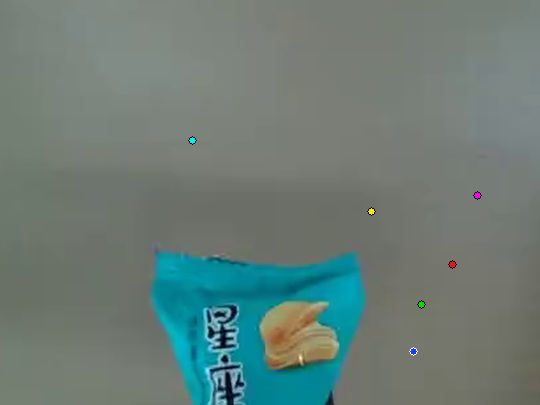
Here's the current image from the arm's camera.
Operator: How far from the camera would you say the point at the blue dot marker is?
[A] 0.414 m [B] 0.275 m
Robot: A
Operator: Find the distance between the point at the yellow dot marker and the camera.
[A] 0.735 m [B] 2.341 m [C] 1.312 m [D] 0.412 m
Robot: D
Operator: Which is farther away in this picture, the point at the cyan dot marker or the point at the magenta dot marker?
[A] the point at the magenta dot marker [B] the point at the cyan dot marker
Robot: B
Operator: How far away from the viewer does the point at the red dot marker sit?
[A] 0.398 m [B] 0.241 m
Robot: A
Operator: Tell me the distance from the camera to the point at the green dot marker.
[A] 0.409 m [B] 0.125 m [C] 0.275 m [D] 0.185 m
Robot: A
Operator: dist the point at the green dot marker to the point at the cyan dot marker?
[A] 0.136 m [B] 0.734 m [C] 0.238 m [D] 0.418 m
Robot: C
